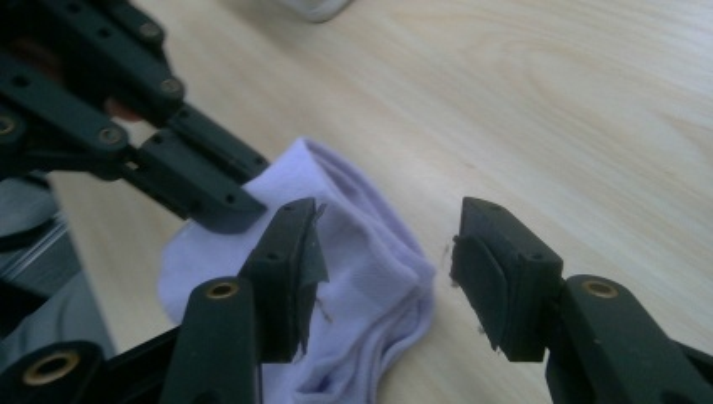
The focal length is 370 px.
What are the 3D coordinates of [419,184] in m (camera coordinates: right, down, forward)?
(0.031, -0.008, 0.178)

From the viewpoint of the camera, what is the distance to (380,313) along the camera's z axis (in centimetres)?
12.7

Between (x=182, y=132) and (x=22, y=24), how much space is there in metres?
0.06

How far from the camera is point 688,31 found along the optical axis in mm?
172

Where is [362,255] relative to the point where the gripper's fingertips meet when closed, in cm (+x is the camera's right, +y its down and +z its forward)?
(-0.7, 1.1, 0.6)

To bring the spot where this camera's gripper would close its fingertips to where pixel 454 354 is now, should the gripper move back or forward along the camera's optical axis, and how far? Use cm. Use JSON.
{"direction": "forward", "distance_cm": 3.1}

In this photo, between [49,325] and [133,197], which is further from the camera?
[49,325]

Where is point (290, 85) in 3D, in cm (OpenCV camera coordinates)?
(-4.2, -7.4, 23.1)

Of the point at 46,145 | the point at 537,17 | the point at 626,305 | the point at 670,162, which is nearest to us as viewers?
the point at 626,305

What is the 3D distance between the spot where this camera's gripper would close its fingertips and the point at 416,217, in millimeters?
62

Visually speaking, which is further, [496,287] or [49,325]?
[49,325]

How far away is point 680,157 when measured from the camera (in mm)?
150

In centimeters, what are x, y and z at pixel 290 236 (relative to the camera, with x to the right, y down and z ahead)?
(-1.4, 0.7, 7.6)

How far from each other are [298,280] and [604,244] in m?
0.13

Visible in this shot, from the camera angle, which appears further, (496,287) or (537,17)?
(537,17)

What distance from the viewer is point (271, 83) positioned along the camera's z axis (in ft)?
0.78

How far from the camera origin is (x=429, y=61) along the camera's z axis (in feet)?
0.68

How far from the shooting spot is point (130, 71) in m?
0.11

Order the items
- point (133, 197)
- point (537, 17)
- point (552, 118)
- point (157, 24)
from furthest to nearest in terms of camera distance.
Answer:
point (133, 197) > point (537, 17) > point (552, 118) > point (157, 24)

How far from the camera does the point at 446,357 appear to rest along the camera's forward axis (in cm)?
14.4

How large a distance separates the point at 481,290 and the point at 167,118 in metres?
0.11

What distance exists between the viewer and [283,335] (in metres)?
0.07

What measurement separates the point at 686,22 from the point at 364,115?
0.528ft

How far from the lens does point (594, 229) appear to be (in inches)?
5.83

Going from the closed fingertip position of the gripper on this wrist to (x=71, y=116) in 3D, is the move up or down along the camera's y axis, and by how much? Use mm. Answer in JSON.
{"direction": "up", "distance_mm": 29}

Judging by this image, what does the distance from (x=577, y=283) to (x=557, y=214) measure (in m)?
0.10

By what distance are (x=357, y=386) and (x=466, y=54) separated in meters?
0.18
